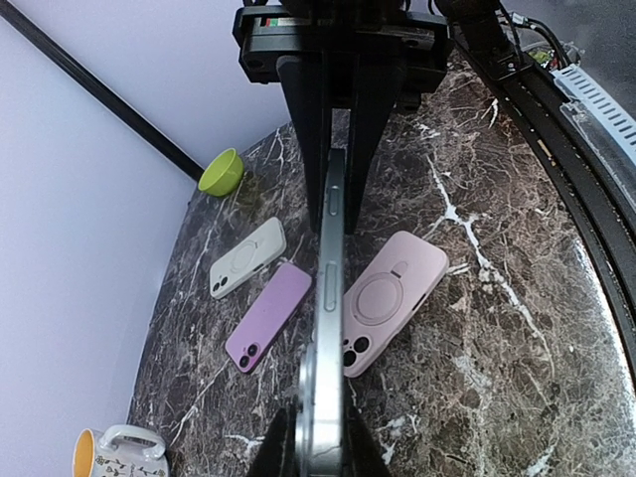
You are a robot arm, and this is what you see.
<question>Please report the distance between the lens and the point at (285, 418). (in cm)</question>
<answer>8.2</answer>
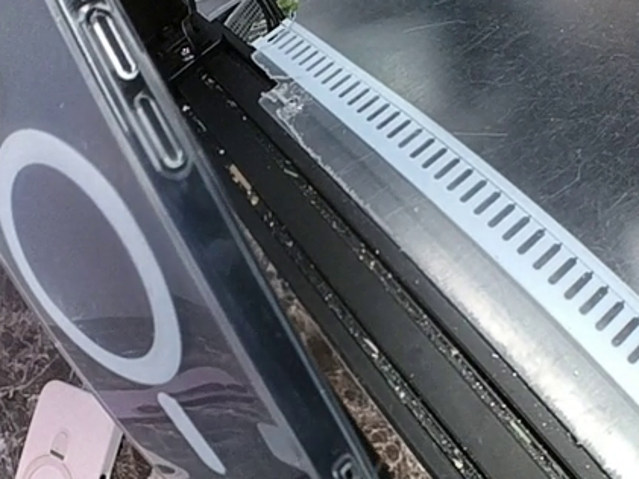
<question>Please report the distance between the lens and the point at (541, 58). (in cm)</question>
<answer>29.7</answer>
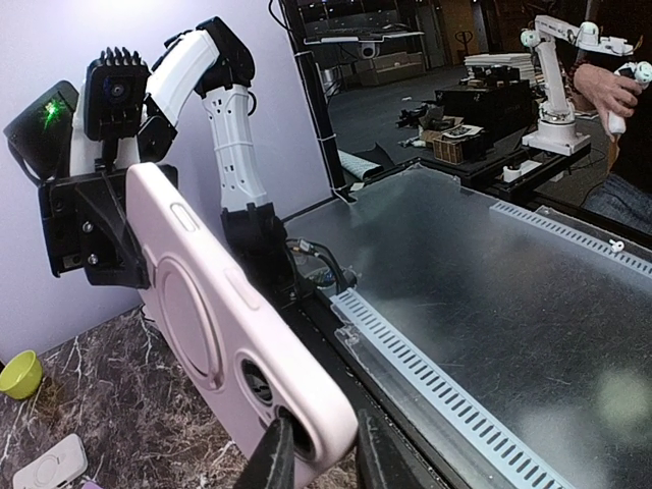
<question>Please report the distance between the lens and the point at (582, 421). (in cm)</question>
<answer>24.7</answer>
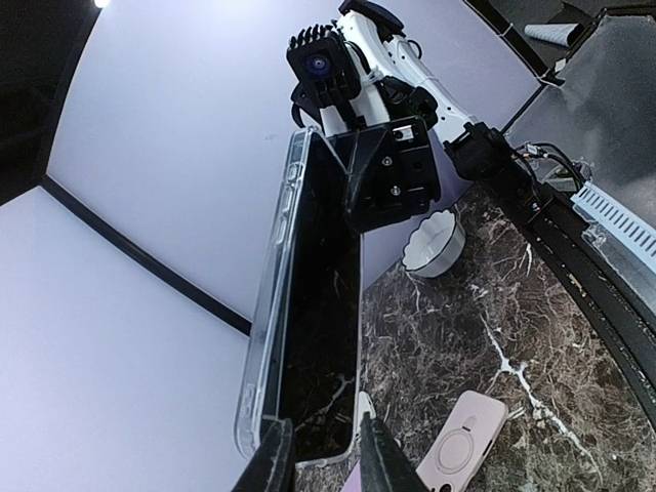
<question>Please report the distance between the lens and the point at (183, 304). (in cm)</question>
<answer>94.4</answer>
